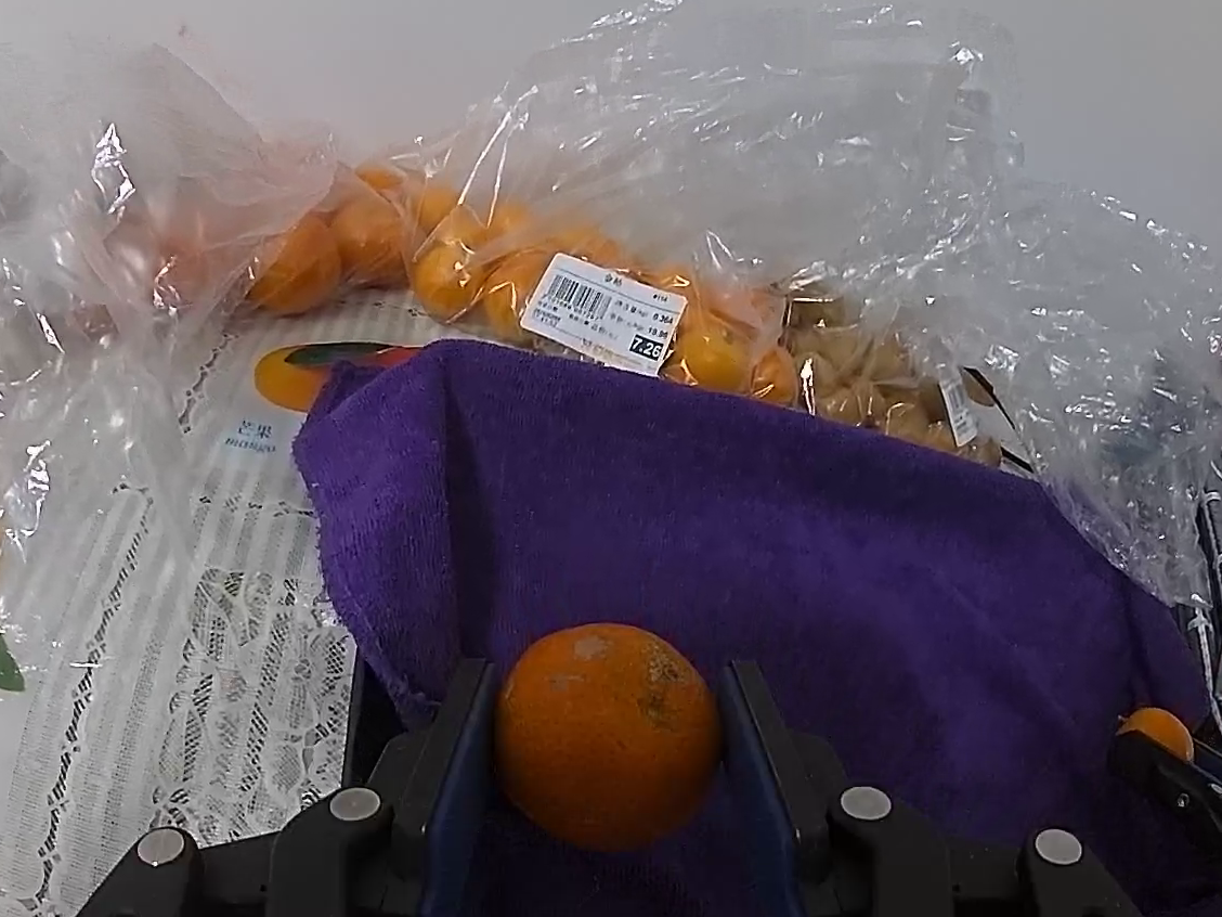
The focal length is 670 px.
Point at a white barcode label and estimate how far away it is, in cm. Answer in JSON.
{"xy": [603, 309], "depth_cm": 25.5}
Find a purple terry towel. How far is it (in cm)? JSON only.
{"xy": [782, 537], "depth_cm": 22.6}
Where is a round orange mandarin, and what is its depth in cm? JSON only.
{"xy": [609, 737], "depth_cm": 10.0}
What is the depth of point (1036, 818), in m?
0.172
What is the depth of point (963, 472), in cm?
24.3
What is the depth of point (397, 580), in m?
0.132
